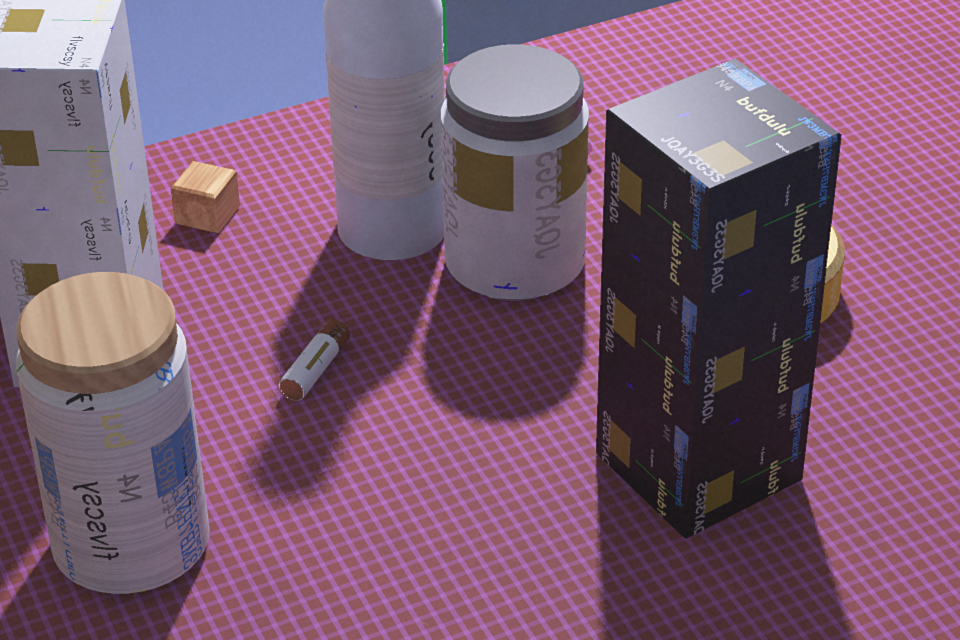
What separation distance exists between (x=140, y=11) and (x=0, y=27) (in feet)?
5.536

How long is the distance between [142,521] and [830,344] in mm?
369

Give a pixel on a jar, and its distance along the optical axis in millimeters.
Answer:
(113, 431), 915 millimeters

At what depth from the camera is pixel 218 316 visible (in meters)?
1.135

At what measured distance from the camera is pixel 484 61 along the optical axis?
1.104 m

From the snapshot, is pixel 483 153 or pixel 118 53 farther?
pixel 483 153

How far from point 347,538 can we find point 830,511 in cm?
22.4

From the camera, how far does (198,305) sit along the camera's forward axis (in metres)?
1.142

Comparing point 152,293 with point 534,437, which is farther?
point 534,437

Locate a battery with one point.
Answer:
(314, 360)

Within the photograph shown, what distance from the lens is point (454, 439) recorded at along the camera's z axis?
1.061m

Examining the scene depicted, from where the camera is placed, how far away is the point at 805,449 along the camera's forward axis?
102.3 centimetres

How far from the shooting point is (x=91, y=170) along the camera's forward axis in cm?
100.4

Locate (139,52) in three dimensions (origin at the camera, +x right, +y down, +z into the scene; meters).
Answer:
(-0.401, -0.315, 2.586)

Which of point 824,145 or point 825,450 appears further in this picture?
point 825,450

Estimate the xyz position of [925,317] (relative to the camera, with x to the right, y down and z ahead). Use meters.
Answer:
(0.229, -0.001, 1.127)

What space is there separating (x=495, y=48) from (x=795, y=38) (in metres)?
0.288

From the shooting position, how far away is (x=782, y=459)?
3.333 ft

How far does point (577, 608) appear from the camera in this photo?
0.975 m
